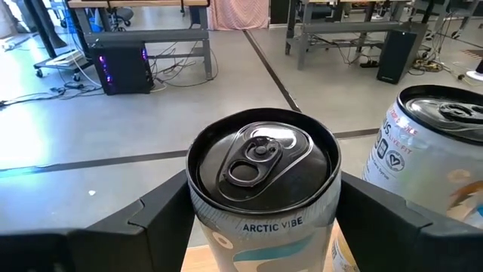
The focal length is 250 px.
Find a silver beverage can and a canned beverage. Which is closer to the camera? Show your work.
Silver beverage can: at (425, 165), depth ≈ 11.2 cm
Canned beverage: at (264, 159), depth ≈ 8.9 cm
Comparison: 8.9 < 11.2
Closer to the camera: canned beverage
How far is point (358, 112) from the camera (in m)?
2.409
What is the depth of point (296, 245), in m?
0.083
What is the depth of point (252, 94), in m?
2.679
